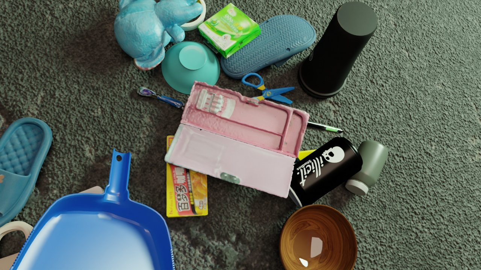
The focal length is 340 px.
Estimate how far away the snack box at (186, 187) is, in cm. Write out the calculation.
Opposite edges: (169, 163), (169, 217)
True size ≈ 10.2 cm
Size in pixels = 217 − 163 = 54 px
Distance from the camera = focal length × true size ÷ size in pixels = 340 × 10.2 ÷ 54 = 64.2 cm
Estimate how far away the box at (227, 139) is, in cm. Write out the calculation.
Opposite edges: (180, 121), (297, 155)
True size ≈ 22.8 cm
Size in pixels = √((297 − 180)² + (155 − 121)²) = 122 px
Distance from the camera = focal length × true size ÷ size in pixels = 340 × 22.8 ÷ 122 = 63.5 cm
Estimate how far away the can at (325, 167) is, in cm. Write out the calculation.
Opposite edges: (289, 195), (356, 149)
True size ≈ 15.7 cm
Size in pixels = √((356 − 289)² + (195 − 149)²) = 81 px
Distance from the camera = focal length × true size ÷ size in pixels = 340 × 15.7 ÷ 81 = 65.9 cm
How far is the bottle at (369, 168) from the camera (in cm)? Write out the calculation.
Opposite edges: (378, 142), (354, 193)
True size ≈ 11.7 cm
Size in pixels = √((378 − 354)² + (193 − 142)²) = 56 px
Distance from the camera = focal length × true size ÷ size in pixels = 340 × 11.7 ÷ 56 = 71.0 cm
